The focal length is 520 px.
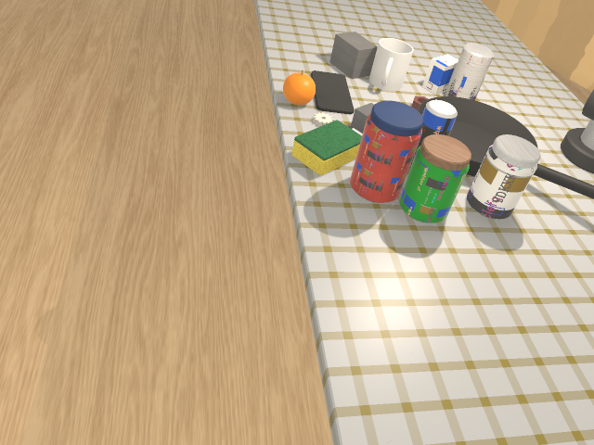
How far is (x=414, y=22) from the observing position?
148.1 cm

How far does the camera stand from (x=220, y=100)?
2.522 m

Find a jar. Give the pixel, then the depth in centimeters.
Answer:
(503,176), 79.3 centimeters

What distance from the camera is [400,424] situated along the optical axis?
55.8 centimetres

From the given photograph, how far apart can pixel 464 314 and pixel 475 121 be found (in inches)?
20.97

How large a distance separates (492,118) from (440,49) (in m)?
0.388

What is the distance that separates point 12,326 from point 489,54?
1390mm

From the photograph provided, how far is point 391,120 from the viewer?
0.752m

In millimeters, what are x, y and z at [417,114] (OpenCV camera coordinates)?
(181, -163, 778)

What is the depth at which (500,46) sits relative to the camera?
1.458 meters

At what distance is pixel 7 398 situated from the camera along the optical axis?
1.331m

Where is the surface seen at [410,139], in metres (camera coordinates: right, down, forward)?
(0.166, -0.121, 0.756)

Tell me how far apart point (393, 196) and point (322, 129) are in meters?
0.178

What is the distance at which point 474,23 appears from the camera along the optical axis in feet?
5.141

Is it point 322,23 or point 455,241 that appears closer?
point 455,241

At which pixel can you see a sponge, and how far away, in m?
[327, 146], 0.865 m

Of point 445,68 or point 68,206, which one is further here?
point 68,206

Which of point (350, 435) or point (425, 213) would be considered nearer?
point (350, 435)

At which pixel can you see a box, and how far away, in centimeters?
[439,74], 113.2 centimeters

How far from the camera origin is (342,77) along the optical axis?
1.129 metres
